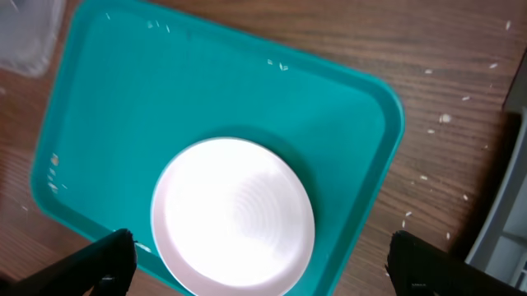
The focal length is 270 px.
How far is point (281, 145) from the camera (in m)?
0.295
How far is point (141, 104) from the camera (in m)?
0.335
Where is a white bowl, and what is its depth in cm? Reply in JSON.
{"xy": [233, 222], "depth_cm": 30.8}
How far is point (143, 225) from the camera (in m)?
0.339
